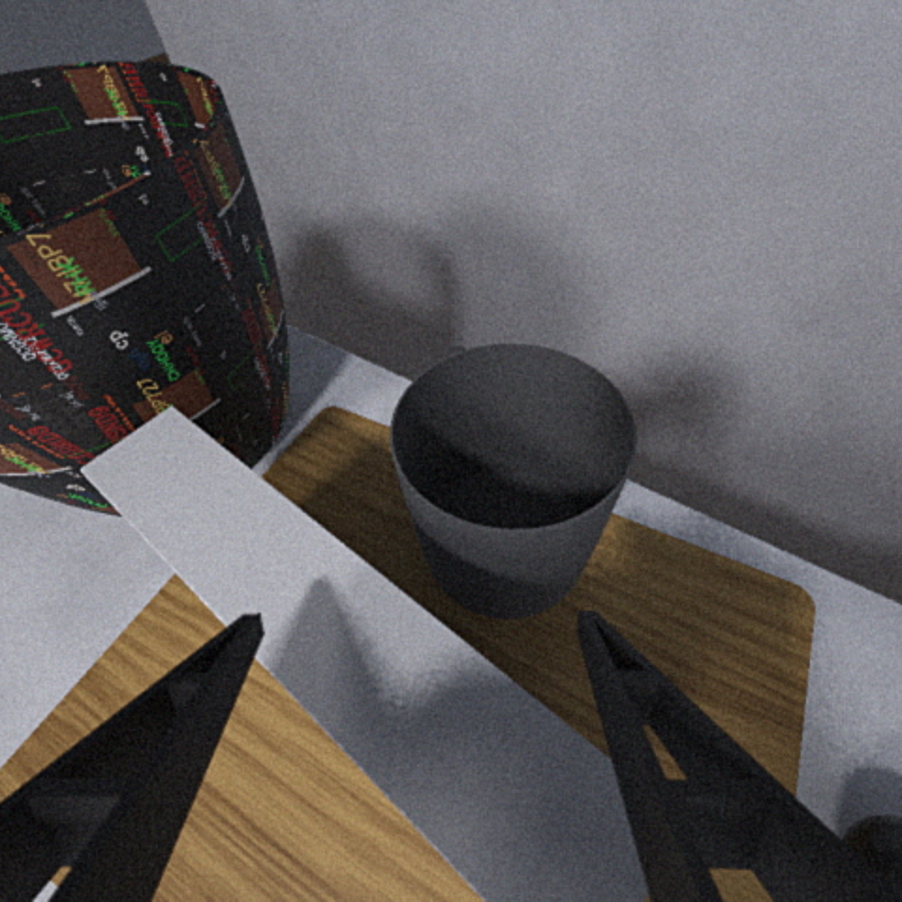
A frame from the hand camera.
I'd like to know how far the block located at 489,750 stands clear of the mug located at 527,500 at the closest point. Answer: 3.2 centimeters
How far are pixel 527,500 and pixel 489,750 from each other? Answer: 17.3 centimeters
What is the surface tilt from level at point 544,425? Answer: 88 degrees
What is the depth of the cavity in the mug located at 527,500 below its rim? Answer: 9.4 centimeters
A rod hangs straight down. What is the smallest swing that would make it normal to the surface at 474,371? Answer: 89 degrees
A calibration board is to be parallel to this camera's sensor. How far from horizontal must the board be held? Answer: 38 degrees
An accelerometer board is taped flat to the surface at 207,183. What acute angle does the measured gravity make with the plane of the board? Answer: 1 degree
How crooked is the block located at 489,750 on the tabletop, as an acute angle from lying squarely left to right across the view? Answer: 39 degrees
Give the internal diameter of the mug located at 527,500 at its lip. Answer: 9.6 centimeters
